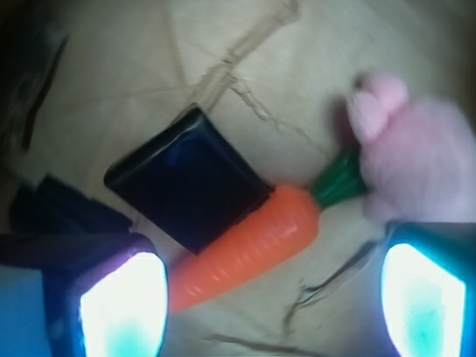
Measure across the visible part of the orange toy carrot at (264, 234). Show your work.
Actual size ≈ 2.5 cm
Edge pixels: (249, 215), (285, 260)
Size in pixels = √((285 − 249)² + (260 − 215)²) = 58 px
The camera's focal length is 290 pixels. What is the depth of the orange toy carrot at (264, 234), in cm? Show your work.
Distance from the camera = focal length × actual size / size in pixels = 290 × 2.5 / 58 = 12.5 cm
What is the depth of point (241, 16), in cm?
11.7
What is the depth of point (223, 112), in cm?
12.5
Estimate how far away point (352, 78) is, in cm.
12.5
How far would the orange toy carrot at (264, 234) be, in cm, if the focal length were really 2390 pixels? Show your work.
Distance from the camera = focal length × actual size / size in pixels = 2390 × 2.5 / 58 = 103.0 cm
